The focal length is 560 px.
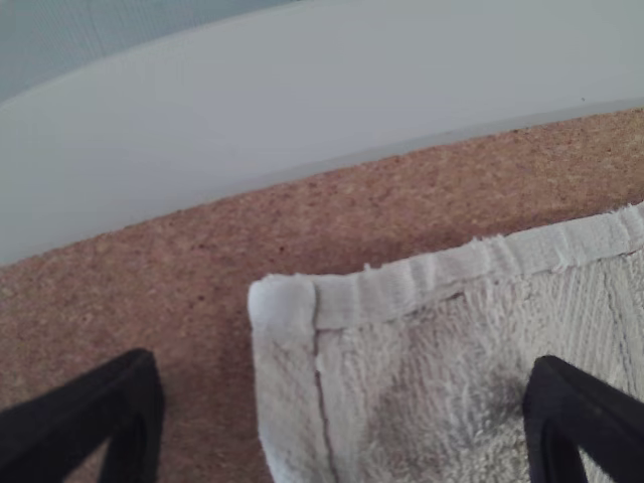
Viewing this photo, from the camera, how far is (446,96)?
0.125 meters

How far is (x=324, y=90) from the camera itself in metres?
0.123

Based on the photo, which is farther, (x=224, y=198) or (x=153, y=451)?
(x=224, y=198)

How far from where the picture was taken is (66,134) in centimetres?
11.6

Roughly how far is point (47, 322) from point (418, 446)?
0.276 ft

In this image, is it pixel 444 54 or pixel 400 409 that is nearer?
pixel 400 409

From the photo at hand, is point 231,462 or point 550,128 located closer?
point 231,462

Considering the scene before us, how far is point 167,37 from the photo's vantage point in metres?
0.124

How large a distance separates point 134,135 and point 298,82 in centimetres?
4.0

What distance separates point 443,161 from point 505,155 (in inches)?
0.61

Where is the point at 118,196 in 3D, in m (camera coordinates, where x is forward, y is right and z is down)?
(0.114, -0.051, -0.012)

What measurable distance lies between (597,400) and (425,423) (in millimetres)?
43

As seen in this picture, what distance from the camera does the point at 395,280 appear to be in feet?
0.371

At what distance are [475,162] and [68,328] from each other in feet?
0.320

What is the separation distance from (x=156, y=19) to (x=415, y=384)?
10.9cm

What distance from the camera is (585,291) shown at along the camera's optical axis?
11.6 cm

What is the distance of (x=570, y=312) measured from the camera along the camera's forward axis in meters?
0.115

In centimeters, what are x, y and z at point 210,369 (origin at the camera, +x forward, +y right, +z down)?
(10.7, -2.7, 2.4)

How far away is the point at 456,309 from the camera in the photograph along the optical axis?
0.370 ft

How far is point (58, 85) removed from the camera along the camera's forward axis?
0.119 m

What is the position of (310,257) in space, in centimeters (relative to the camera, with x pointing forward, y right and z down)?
(11.3, -0.7, 0.1)
